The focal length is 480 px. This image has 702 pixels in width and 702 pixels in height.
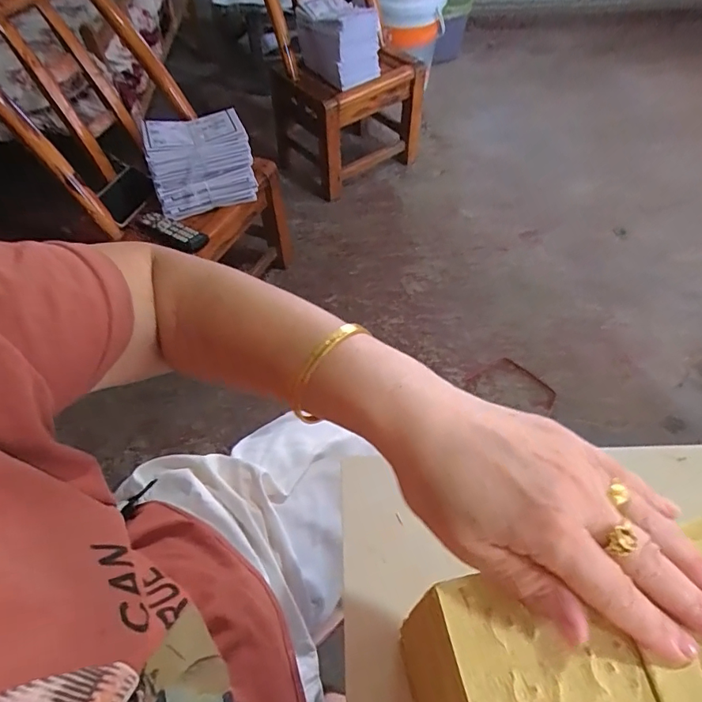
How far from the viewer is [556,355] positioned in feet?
4.095

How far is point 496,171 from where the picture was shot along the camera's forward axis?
1671mm

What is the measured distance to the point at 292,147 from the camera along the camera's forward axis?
1492 mm

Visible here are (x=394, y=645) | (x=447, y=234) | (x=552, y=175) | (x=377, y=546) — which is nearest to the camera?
(x=394, y=645)

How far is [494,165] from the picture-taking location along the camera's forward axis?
1.682 metres

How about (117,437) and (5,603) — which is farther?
(117,437)

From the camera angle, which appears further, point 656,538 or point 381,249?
point 381,249

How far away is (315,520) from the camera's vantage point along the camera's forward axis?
1.809 feet

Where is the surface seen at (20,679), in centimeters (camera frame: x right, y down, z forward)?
(-13.3, 13.3, 19.2)

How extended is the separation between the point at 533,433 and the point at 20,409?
254 mm

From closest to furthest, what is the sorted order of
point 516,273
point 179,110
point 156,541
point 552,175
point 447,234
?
point 156,541 < point 179,110 < point 516,273 < point 447,234 < point 552,175

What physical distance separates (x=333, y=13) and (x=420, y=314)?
0.773 meters

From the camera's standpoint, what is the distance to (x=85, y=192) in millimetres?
916

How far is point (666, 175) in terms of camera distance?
1.609 m

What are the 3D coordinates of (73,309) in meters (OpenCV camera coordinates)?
(-0.147, -0.022, 0.252)

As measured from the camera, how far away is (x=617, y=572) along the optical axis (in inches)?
7.70

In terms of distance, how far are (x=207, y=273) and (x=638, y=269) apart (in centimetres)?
144.3

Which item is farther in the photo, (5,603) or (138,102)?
(138,102)

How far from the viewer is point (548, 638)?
0.207 m

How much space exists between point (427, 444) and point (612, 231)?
1.547m

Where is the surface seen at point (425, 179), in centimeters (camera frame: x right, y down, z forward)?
(25.3, -58.0, 161.2)

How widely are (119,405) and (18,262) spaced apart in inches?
35.09

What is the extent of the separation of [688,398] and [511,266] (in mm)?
551
